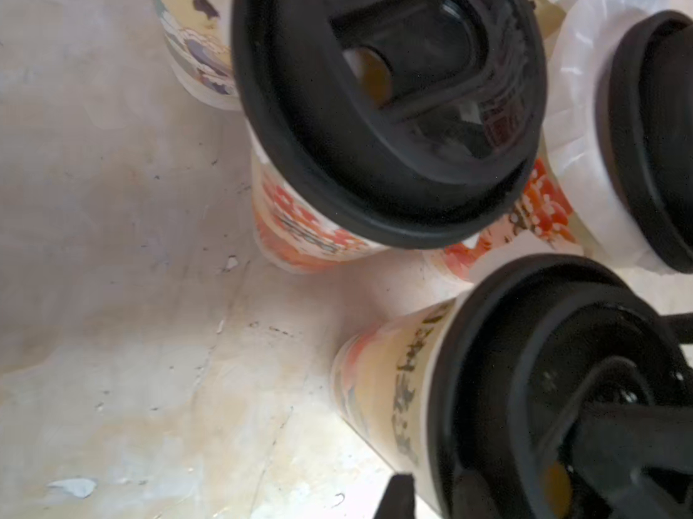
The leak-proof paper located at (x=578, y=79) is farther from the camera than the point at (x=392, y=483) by forty-three millimetres.
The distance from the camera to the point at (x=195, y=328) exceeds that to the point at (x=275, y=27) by one hundred fifty-four millimetres.
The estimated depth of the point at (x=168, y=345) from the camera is two hundred forty-five millimetres.
